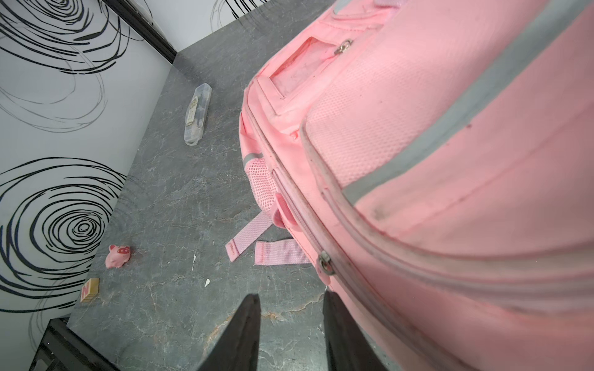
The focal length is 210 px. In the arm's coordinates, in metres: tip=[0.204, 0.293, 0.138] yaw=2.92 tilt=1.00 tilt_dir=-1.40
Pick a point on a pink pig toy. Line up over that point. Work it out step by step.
Pink pig toy: at (118, 255)
Where the gripper would land: (359, 292)
Offset right in the picture ≈ -0.410 m
Offset up in the picture ≈ 0.052 m
Picture right, in the arm's axes = (cos(yaw), sin(yaw)) = (cos(2.92), sin(2.92)) = (-0.976, 0.220)
Picture up, in the arm's axes = (-sin(yaw), cos(yaw)) = (-0.220, -0.976)
Move = offset right × picture right + offset up × picture up = -0.410 × (-0.976, 0.220) + 0.052 × (-0.220, -0.976) = (0.389, -0.141) m
Goal = tip + move = (0.204, 0.293) + (0.389, -0.141) = (0.593, 0.152) m
Distance to move = √(0.389² + (-0.141)²) = 0.414 m
Lined up already (within 0.02 m)? 0.414 ≥ 0.02, so no
